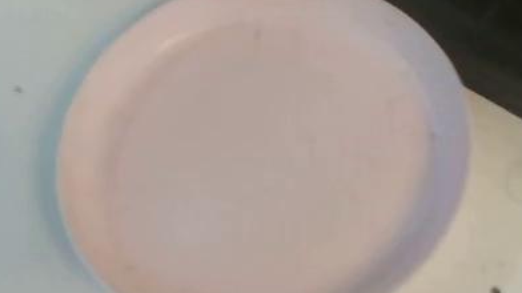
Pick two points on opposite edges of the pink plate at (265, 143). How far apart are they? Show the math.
True size: about 19.1 cm
Opposite edges: (60, 155), (468, 155)
Size in pixels = 468 - 60 = 408 px
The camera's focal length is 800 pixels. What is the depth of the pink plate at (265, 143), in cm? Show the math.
Depth = focal length * true size / size in pixels = 800 * 19.1 / 408 = 37.5 cm
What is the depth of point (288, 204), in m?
0.376
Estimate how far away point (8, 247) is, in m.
0.400
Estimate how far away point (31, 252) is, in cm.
39.6
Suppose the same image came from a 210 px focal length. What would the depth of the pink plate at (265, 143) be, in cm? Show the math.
Depth = focal length * true size / size in pixels = 210 * 19.1 / 408 = 9.8 cm
